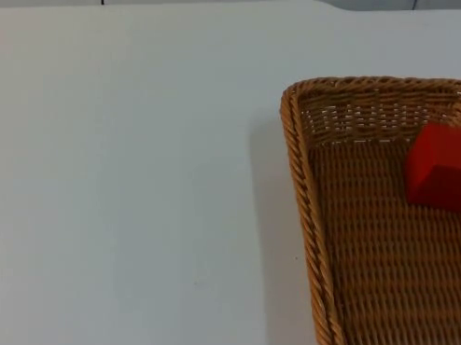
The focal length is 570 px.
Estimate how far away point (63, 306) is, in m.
0.446
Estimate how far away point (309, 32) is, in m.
0.675
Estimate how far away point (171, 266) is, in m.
0.470
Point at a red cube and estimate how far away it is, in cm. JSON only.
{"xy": [447, 166], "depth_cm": 44.8}
